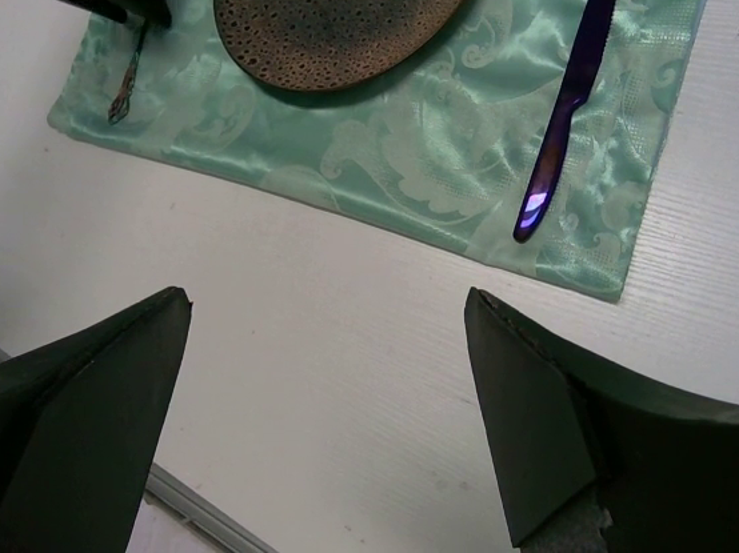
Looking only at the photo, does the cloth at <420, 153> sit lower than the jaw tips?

no

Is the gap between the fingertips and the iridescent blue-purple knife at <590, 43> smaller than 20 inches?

yes

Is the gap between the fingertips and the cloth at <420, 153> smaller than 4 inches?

no

